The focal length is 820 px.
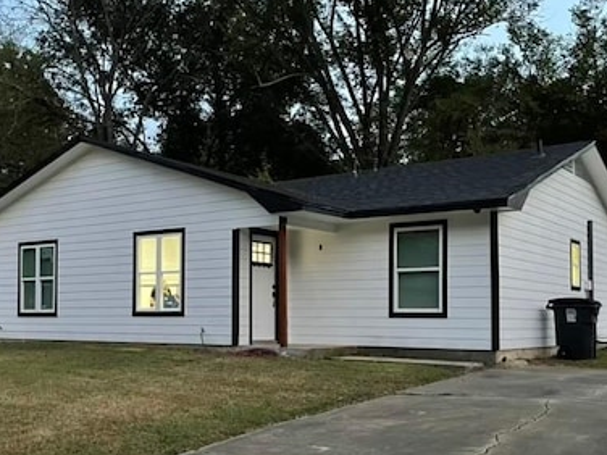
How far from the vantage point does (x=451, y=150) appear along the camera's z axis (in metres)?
33.1

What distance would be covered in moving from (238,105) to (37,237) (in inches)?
670

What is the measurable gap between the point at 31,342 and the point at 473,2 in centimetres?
2258

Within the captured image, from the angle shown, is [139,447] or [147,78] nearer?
[139,447]

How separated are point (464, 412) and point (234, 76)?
88.0 feet

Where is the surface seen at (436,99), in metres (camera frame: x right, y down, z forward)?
(5.30, -5.12, 34.15)

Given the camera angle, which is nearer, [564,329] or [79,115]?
[564,329]

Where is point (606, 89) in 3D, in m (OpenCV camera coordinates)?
(10.69, -4.86, 30.79)

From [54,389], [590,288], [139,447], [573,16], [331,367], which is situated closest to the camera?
[139,447]

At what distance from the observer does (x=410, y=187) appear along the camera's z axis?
15.8 m

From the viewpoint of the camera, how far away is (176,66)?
33108 mm

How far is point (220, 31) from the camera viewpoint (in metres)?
32.9

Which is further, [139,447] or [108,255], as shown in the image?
[108,255]

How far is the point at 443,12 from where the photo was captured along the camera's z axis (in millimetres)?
32980

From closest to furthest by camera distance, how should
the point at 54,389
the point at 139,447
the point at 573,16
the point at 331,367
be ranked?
the point at 139,447 < the point at 54,389 < the point at 331,367 < the point at 573,16

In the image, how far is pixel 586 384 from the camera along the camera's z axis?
1055 centimetres

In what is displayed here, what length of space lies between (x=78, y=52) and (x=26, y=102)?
9.15 feet

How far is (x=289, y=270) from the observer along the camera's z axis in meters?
16.1

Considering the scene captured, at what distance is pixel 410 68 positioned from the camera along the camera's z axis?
33581mm

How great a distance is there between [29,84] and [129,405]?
25.0 metres

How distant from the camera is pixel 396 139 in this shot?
33064mm

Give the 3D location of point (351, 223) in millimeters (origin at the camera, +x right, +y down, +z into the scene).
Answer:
(865, -66, 15383)

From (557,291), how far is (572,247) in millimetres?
1398
